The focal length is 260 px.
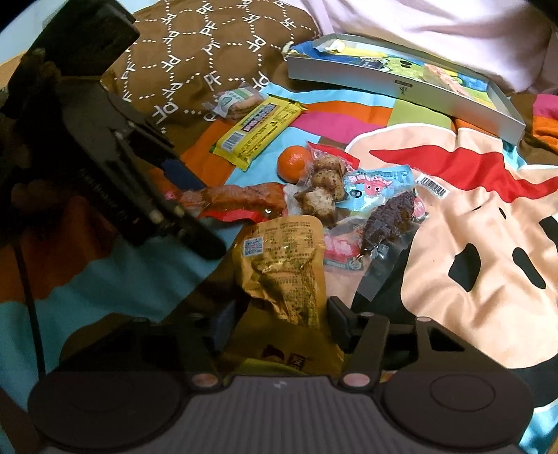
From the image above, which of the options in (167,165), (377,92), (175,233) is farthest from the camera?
(377,92)

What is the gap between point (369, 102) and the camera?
279 millimetres

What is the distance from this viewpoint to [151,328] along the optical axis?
79 mm

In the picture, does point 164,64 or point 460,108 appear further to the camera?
point 164,64

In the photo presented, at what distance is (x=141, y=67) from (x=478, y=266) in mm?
488

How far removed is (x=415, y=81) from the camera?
0.782 ft

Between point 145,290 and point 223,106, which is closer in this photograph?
point 145,290

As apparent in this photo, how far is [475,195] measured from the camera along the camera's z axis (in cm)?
20.0

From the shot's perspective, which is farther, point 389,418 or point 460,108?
point 460,108

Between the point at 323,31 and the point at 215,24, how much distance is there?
0.227 metres

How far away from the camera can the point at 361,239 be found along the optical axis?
7.17 inches

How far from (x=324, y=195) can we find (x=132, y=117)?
0.551 feet

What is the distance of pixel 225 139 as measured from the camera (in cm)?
26.1

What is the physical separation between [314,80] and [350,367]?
0.362 meters

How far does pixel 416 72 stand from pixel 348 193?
341 mm

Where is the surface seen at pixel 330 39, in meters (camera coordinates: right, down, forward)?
(0.103, -0.412, 0.400)

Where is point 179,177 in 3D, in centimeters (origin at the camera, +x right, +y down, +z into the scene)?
(-8.5, -5.5, 20.3)

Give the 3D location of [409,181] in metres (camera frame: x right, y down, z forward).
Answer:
(0.127, -0.060, 0.227)

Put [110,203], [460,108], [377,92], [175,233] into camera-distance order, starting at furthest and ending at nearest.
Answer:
[377,92], [460,108], [175,233], [110,203]

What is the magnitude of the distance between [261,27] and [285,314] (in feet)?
1.409

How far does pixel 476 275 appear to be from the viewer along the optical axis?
0.151 metres

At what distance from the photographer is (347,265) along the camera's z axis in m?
0.169

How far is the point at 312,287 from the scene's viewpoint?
0.430ft
